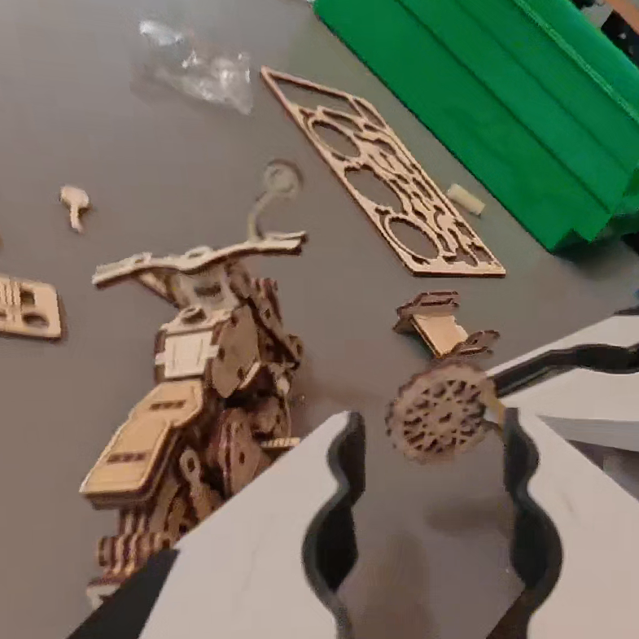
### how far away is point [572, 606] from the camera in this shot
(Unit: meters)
0.073 m.

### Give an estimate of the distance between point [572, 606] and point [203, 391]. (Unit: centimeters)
11.9 cm.

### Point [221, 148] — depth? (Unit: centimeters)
36.1 cm.

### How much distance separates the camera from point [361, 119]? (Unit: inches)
18.7 in.

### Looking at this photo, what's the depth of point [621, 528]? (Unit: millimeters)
86 mm.

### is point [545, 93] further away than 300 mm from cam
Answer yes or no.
Yes.

